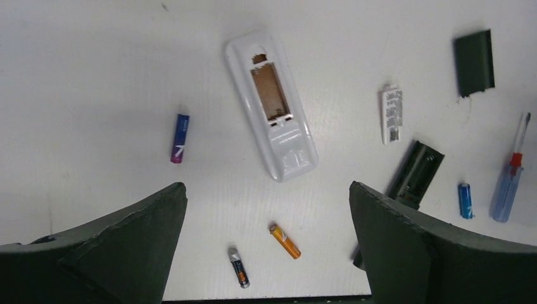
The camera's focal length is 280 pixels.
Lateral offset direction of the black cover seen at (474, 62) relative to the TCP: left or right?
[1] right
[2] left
1
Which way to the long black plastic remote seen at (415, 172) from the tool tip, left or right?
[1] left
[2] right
2
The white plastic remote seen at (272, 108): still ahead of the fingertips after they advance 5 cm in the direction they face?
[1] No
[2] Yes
2
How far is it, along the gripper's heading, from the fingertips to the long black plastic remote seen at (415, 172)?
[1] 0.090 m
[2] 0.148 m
1
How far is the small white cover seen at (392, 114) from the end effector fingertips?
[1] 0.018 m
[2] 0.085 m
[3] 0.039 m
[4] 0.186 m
4
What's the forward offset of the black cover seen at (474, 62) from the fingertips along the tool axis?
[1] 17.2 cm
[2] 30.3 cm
1
